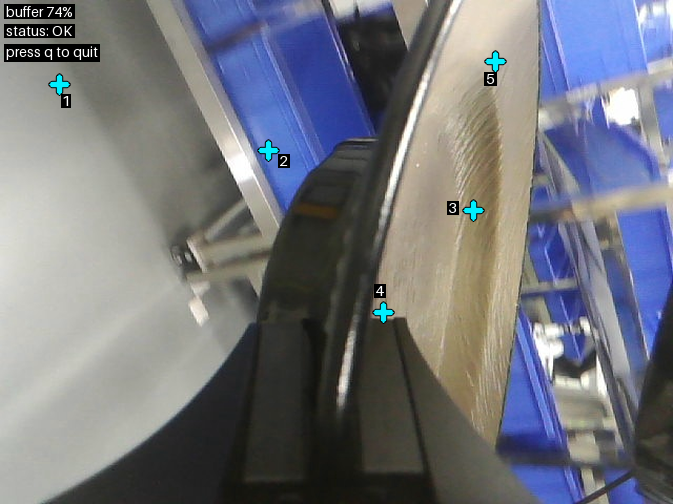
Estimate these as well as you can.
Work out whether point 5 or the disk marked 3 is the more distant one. the disk marked 3
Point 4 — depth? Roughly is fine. 0.15 metres
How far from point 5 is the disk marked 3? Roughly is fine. 0.06 metres
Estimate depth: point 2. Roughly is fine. 1.12 metres
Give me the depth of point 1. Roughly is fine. 1.22 metres
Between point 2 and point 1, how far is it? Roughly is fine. 0.54 metres
